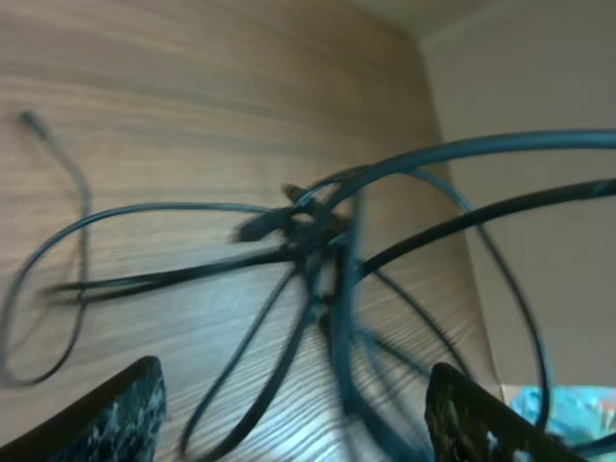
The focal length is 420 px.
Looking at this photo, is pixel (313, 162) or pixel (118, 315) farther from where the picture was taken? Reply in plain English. The farther one is pixel (313, 162).
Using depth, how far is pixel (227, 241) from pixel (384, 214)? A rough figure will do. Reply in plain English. 326 mm or so.
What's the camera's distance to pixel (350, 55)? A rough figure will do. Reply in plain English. Close to 705 mm.
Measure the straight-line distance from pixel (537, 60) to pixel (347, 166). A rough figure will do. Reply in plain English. Estimated: 495 mm.
